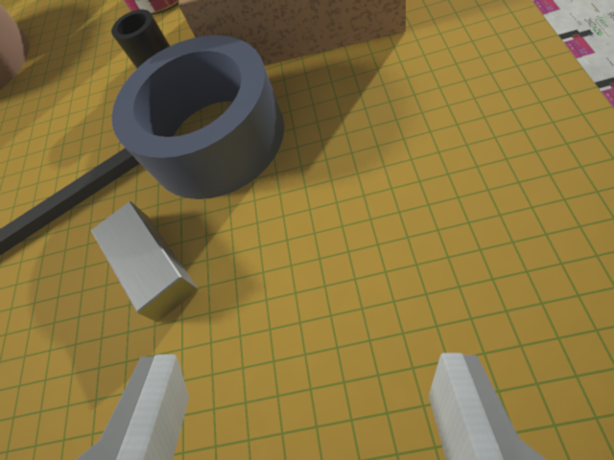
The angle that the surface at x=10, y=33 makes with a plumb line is 4 degrees.
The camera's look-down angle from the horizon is 60 degrees.
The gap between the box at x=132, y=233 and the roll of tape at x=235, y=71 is 2.3 cm.
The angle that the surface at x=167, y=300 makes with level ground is 90 degrees.
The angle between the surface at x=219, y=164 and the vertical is 0 degrees.
